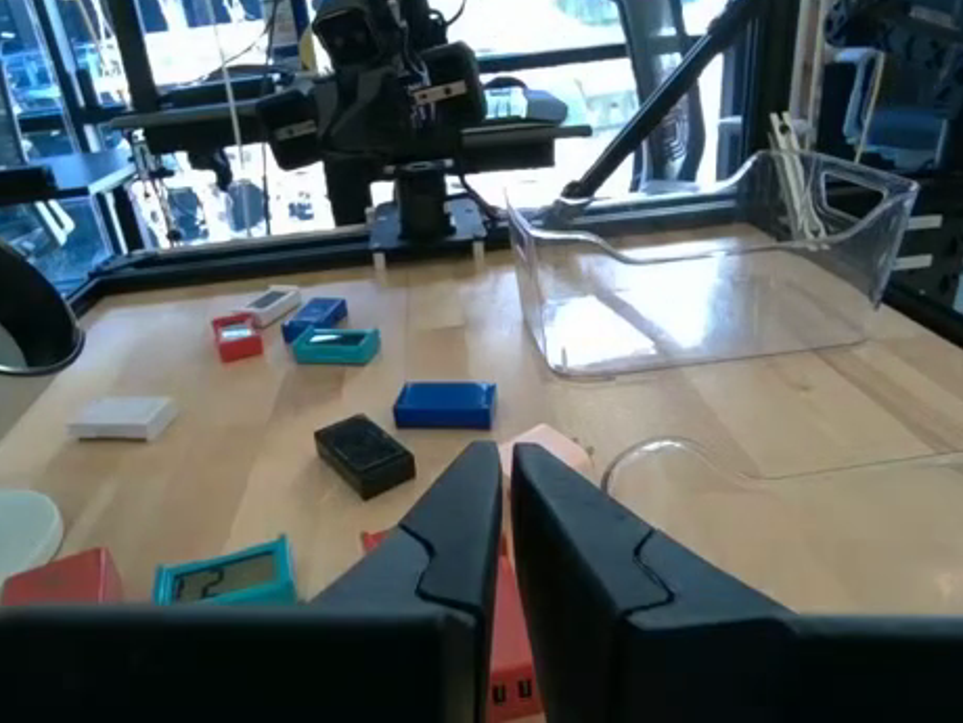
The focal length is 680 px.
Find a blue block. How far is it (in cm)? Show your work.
Pixel: (438, 405)
Endpoints: (396, 405), (495, 405)
Size in pixels = 495 - 396 = 99 px
Real size ~ 6.3 cm
Depth = focal length * real size / size in pixels = 680 * 6.3 / 99 = 43.3 cm
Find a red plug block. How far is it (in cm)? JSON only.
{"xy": [237, 338], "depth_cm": 55.9}
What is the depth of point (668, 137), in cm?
78.2
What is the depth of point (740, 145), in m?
0.74
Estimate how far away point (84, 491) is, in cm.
40.8
